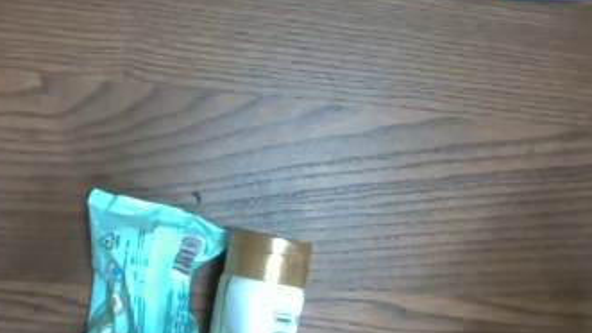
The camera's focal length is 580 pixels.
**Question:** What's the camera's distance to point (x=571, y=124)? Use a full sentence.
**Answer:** Point (x=571, y=124) is at a depth of 41.1 cm.

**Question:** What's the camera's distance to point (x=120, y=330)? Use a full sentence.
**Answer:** Point (x=120, y=330) is at a depth of 30.9 cm.

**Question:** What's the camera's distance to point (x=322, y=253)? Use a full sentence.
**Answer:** Point (x=322, y=253) is at a depth of 36.6 cm.

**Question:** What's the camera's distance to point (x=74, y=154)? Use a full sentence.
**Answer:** Point (x=74, y=154) is at a depth of 34.2 cm.

